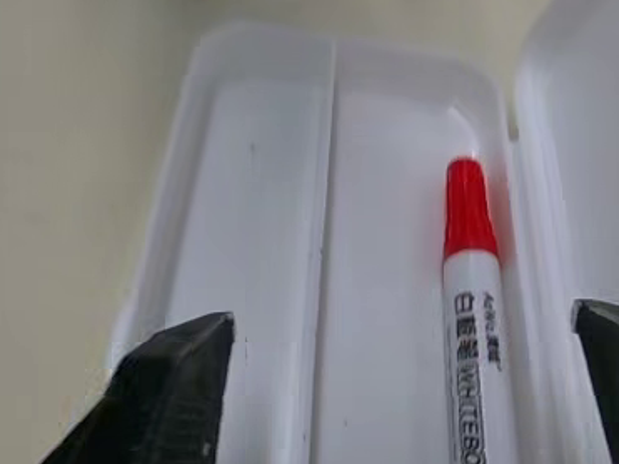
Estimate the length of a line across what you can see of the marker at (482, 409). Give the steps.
True size ≈ 1.4 cm
Opposite edges: (449, 411), (513, 409)
Size in the image = √((513 − 449)² + (411 − 409)²) = 64 px
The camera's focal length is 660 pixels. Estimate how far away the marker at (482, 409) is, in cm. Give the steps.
Depth = focal length × true size / size in the image = 660 × 1.4 / 64 = 14.4 cm
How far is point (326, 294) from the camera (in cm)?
16.0
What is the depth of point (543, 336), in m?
0.151
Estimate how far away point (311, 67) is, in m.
0.194
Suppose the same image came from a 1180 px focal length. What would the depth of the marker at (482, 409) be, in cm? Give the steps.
Depth = focal length × true size / size in the image = 1180 × 1.4 / 64 = 25.8 cm
